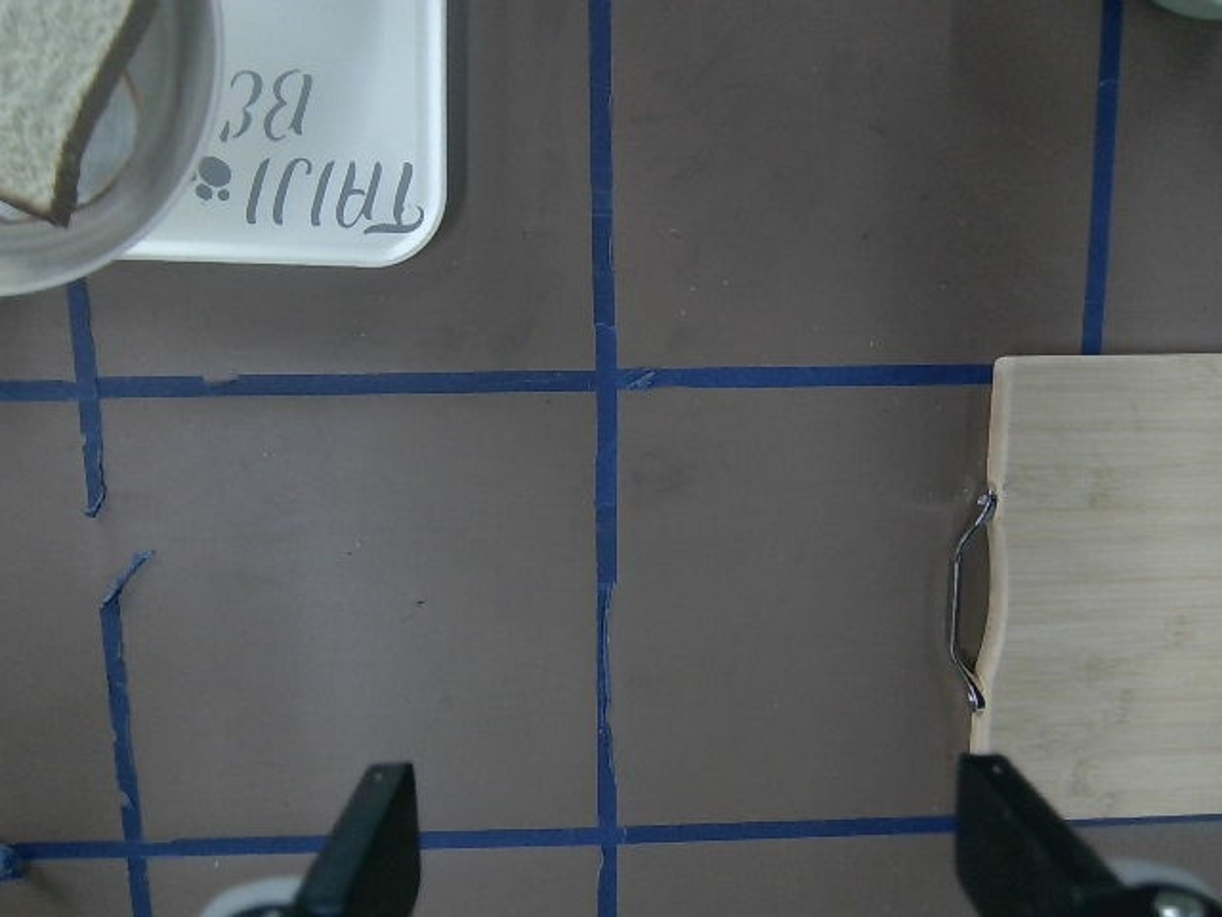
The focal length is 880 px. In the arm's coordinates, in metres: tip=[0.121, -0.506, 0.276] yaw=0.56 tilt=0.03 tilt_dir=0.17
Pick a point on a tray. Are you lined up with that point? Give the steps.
Tray: at (319, 170)
Going straight down, the gripper lands at: (624, 517)
Error right in the image ≈ -0.137 m
Error up in the image ≈ 0.166 m
Image right, in the arm's axes = (cos(yaw), sin(yaw)) = (cos(0.56), sin(0.56)) = (0.847, 0.531)
Image up, in the arm's axes = (-sin(yaw), cos(yaw)) = (-0.531, 0.847)
Move = error right * image right + error up * image up = -0.137 * (0.847, 0.531) + 0.166 * (-0.531, 0.847) = (-0.204, 0.068) m
New position = tip + move = (0.121, -0.506) + (-0.204, 0.068) = (-0.083, -0.438) m
Distance to move = sqrt((-0.204)^2 + 0.068^2) = 0.215 m
Lined up (within 0.02 m)? 0.215 >= 0.02, so no
